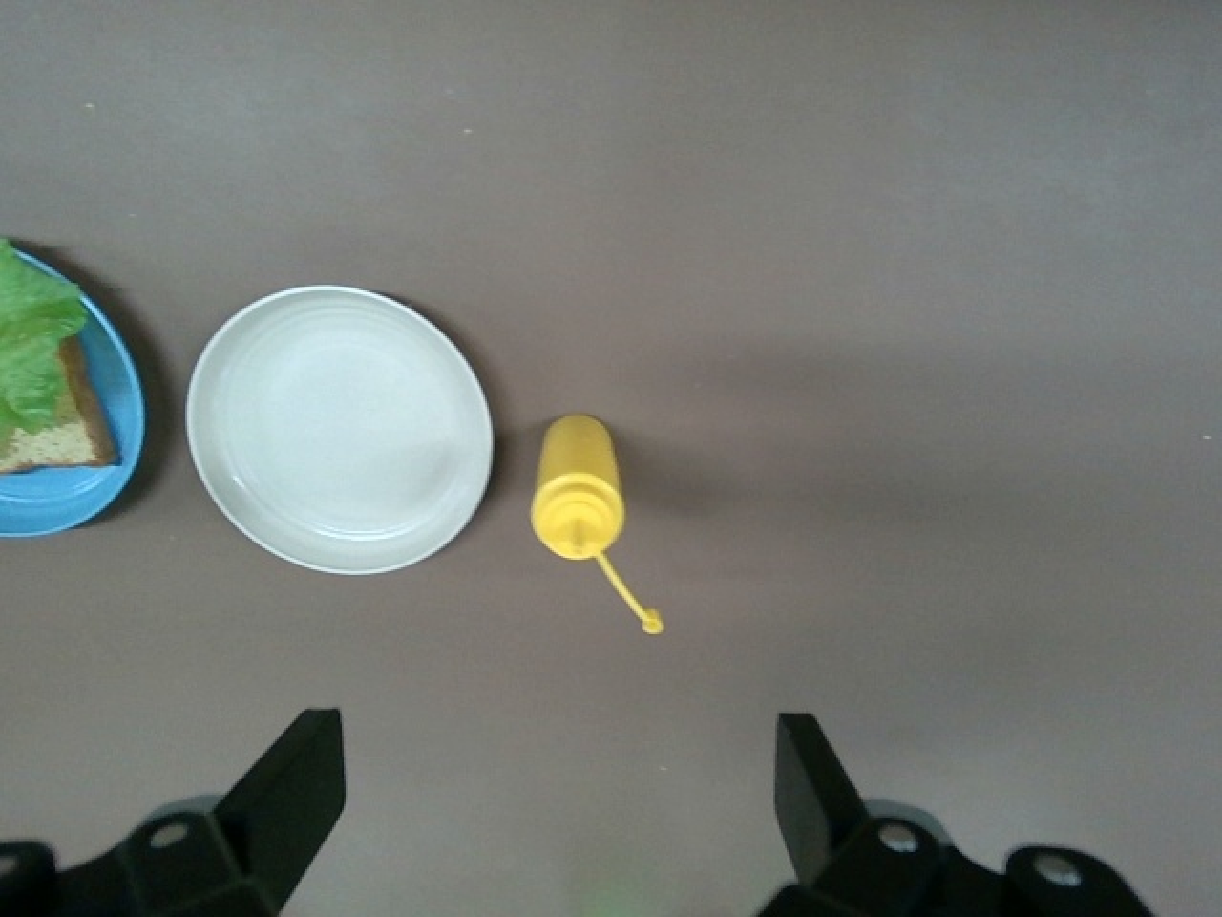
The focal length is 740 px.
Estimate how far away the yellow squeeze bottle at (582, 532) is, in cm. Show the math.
Physical size ≈ 4.2 cm
Edges: (545, 543), (622, 521)
Apparent size = sqrt((622 - 545)^2 + (543 - 521)^2) = 80 px
Distance from the camera = focal length * physical size / apparent size = 740 * 4.2 / 80 = 38.9 cm
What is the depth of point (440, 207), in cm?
47.0
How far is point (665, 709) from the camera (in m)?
0.597
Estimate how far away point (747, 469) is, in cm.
53.2
